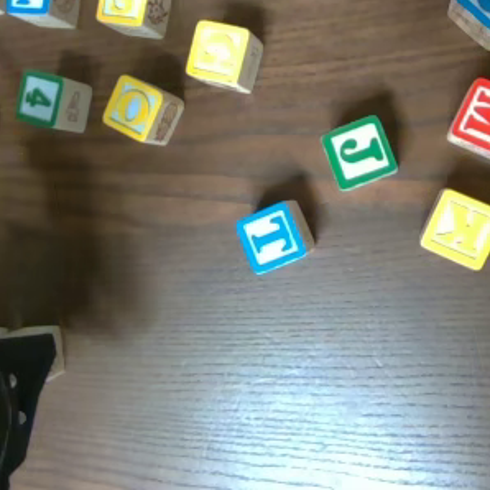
(1) I need the width of the yellow block at column 221, row 40. (in m)
Solution: 0.029
(2) depth from camera for the yellow block at column 221, row 40
(in m)
Solution: 0.282
